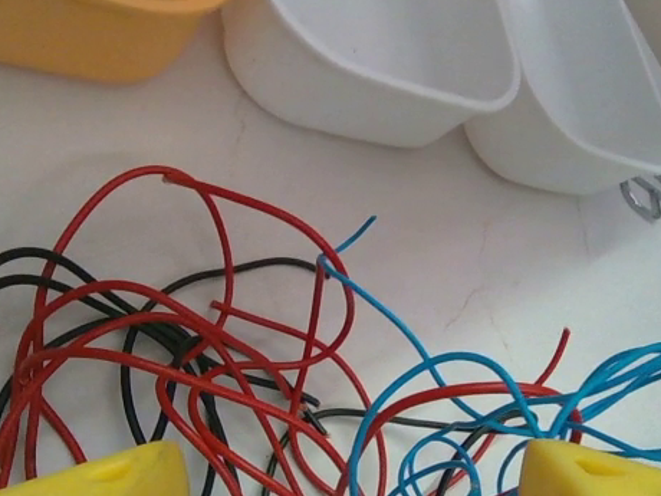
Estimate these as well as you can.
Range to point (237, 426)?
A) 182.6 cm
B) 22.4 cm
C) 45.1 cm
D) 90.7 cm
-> B) 22.4 cm
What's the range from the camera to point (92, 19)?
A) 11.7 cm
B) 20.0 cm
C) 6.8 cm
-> B) 20.0 cm
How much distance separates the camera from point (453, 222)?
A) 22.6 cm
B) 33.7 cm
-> B) 33.7 cm
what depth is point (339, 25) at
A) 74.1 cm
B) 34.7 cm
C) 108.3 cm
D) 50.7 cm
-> B) 34.7 cm
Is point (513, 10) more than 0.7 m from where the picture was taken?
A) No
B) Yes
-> A) No
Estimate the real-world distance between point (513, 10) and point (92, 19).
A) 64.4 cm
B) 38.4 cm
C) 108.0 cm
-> B) 38.4 cm
